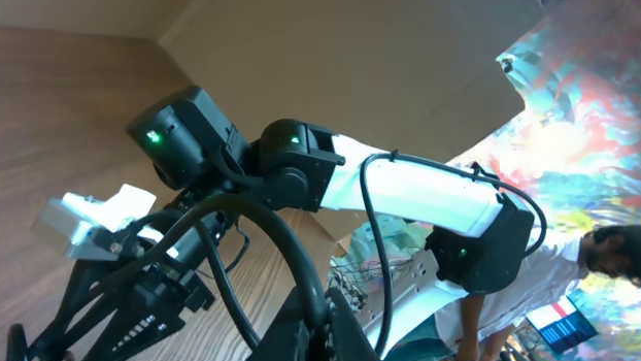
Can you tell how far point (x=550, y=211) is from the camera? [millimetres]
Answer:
2487 millimetres
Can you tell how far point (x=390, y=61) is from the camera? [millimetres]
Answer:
869 millimetres
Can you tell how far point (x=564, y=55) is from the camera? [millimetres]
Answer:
2233 millimetres
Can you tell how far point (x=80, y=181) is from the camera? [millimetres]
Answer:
485 millimetres
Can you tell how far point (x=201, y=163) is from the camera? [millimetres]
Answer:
280 millimetres
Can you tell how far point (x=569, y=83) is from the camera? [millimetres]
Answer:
2257 millimetres
